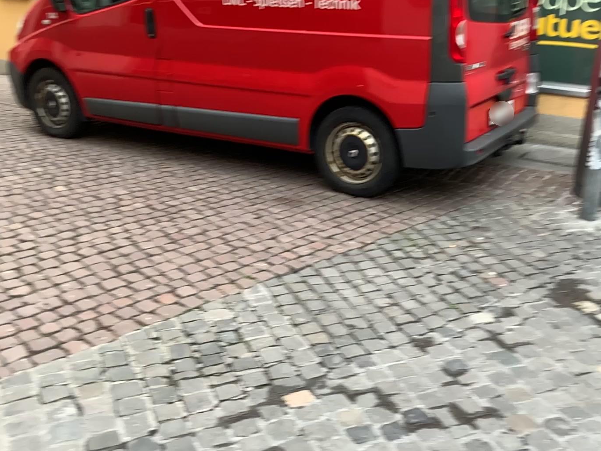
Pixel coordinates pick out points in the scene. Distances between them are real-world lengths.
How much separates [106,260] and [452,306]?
182 centimetres

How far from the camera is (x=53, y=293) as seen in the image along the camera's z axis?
11.1ft

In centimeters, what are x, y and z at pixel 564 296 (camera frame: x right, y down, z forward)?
(131, 36, 343)

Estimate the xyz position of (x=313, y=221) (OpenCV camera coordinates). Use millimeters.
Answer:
(86, -28, 4411)

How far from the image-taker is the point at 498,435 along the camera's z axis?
2.39 meters

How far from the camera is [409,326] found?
313cm

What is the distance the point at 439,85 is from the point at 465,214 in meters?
0.88

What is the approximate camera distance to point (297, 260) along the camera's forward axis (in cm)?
383

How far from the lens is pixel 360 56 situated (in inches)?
178

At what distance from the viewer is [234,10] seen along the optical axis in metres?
4.90

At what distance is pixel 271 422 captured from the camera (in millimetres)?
2452

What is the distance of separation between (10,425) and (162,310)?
0.93m

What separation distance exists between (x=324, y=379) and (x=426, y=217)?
208 cm

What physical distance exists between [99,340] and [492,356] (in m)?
1.63

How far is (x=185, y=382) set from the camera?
268 centimetres

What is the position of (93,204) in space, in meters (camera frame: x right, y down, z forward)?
(-1.35, -0.14, 4.65)

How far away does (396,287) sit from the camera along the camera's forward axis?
11.6 ft

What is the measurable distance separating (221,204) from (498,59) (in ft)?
6.78
